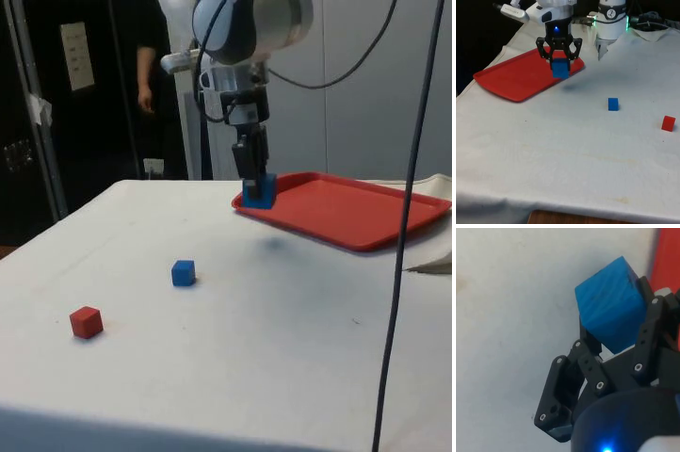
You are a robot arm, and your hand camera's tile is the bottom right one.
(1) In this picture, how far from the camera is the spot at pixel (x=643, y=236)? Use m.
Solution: Roughly 0.303 metres.
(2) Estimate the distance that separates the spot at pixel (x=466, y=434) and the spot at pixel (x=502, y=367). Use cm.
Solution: It comes to 20.1 centimetres.
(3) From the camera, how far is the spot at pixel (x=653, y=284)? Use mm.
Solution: 338 millimetres.
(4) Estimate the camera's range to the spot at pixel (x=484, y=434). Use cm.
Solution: Close to 55.5 centimetres.
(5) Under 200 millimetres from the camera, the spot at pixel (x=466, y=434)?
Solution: no
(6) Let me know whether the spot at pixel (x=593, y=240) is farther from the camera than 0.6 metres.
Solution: no
